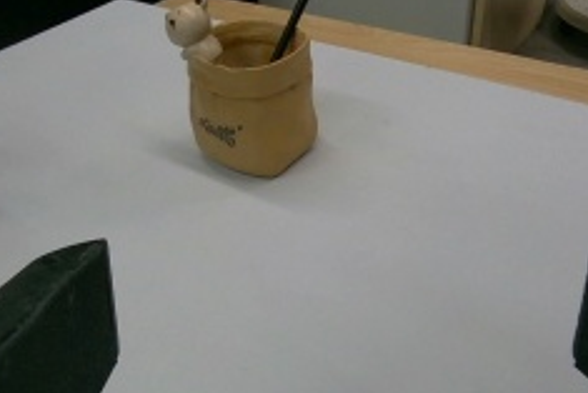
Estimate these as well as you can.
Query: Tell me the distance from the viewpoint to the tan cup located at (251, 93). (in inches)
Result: ~12.3 inches
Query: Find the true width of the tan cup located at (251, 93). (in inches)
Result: ~3.0 inches
